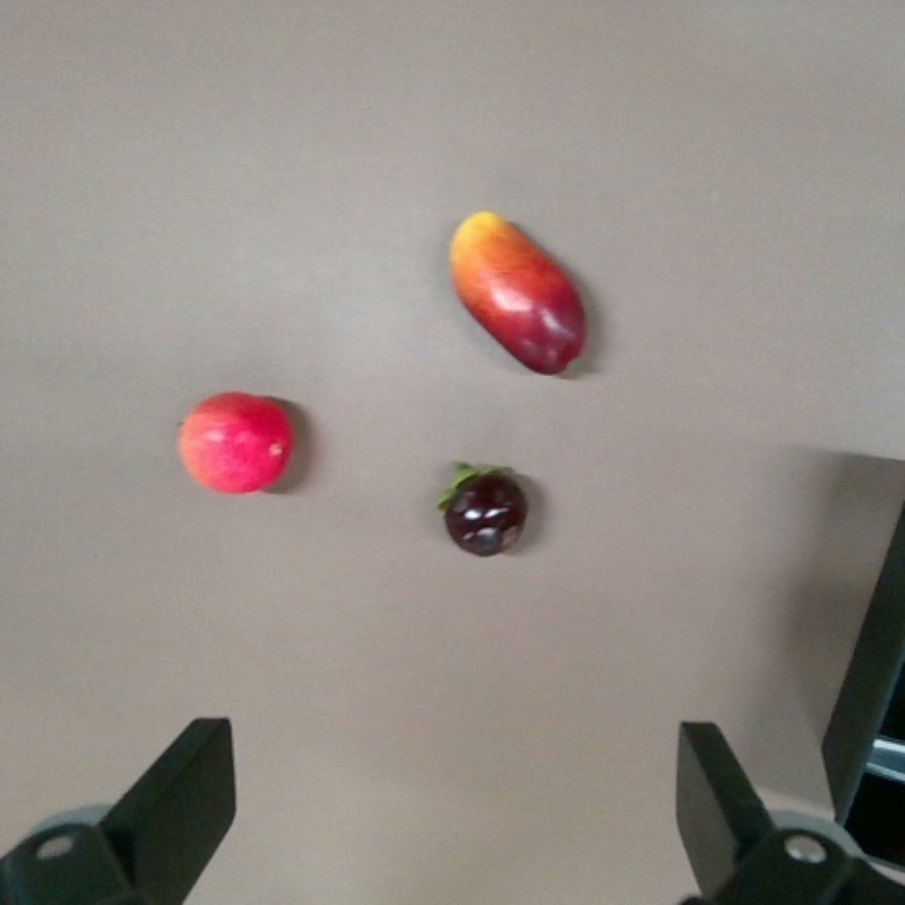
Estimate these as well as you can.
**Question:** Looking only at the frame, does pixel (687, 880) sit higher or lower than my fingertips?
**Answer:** In the frame, pixel (687, 880) appears lower than the fingertips.

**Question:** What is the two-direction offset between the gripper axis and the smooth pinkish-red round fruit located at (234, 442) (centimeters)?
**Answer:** To center the smooth pinkish-red round fruit located at (234, 442) on the tool axis, the gripper moves 18cm to the left and 5cm up.

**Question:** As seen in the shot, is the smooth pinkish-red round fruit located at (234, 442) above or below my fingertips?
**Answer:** The smooth pinkish-red round fruit located at (234, 442) appears above the fingertips in the shot.

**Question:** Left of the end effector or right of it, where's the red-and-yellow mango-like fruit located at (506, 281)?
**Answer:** Right, no doubt.

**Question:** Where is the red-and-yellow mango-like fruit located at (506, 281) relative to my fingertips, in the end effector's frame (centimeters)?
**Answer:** In the end effector's frame, the offset from the fingertips to the red-and-yellow mango-like fruit located at (506, 281) is 1cm to the right, 16cm up and 34cm forward.

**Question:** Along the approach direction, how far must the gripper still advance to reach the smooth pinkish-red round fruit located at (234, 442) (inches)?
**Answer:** The smooth pinkish-red round fruit located at (234, 442) is 15in ahead.

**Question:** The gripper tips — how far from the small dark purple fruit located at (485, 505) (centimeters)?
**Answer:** About 36cm straight-line.

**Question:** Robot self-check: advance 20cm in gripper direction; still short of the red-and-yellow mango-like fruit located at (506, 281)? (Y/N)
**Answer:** Y

